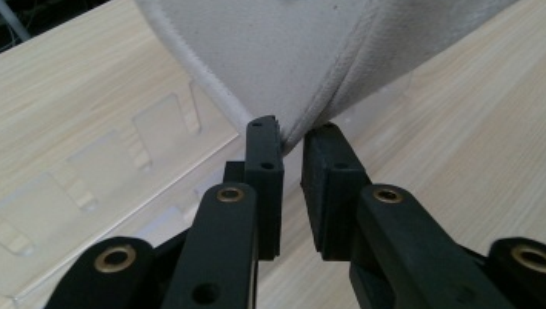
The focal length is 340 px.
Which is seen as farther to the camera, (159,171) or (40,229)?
(159,171)

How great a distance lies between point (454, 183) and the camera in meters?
0.22

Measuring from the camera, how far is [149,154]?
0.698ft

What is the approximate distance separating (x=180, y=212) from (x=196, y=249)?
0.17 meters

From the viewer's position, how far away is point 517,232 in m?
0.20

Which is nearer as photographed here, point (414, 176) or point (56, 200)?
point (56, 200)

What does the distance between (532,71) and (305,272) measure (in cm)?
24.9

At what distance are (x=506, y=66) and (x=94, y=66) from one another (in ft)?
1.24

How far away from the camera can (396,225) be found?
0.06 m

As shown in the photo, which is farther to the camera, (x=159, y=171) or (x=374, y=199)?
(x=159, y=171)

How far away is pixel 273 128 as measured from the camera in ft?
0.35

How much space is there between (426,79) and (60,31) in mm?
393

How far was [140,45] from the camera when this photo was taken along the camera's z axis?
343 mm

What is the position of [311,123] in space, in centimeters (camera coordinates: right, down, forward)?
(1.2, -1.0, 10.4)

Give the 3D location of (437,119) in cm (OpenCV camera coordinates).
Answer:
(12.3, -2.7, 25.1)

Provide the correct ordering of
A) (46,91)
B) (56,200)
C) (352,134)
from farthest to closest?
1. (46,91)
2. (352,134)
3. (56,200)

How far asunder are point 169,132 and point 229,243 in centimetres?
16.9

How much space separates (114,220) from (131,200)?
0.053ft

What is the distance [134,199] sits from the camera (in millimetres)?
225

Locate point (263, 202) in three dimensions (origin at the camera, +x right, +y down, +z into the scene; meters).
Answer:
(-0.002, 0.011, 0.081)

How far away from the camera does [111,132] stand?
183mm

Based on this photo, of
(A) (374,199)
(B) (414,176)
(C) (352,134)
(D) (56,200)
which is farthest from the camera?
(C) (352,134)

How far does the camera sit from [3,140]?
27.7cm
